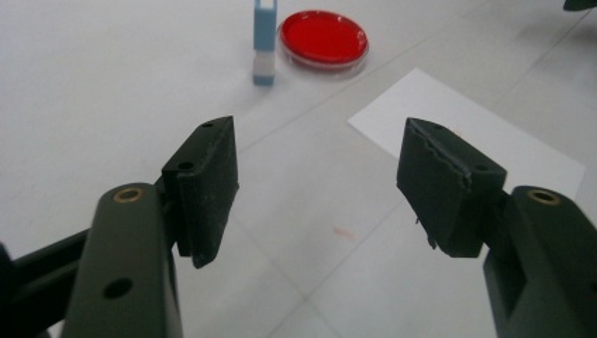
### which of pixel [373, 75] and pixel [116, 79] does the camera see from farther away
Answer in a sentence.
For pixel [373, 75] versus pixel [116, 79], the deeper object is pixel [373, 75].

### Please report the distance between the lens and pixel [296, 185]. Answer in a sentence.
The camera's distance to pixel [296, 185] comes out to 186 mm.

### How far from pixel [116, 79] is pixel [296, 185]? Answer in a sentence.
The distance separating pixel [296, 185] and pixel [116, 79] is roughly 152 mm.

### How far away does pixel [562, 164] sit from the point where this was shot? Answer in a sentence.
From where the picture was taken, pixel [562, 164] is about 224 mm away.

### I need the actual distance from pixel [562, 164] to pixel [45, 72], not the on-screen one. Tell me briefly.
Straight-line distance, pixel [562, 164] to pixel [45, 72]: 379 mm.

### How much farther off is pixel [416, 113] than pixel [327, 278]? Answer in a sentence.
In this image, pixel [416, 113] is behind pixel [327, 278] by roughly 80 mm.

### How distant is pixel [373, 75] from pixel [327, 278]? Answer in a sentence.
The direct distance between pixel [327, 278] and pixel [373, 75] works out to 176 mm.

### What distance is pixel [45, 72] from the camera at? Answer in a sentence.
Pixel [45, 72] is at a depth of 213 mm.

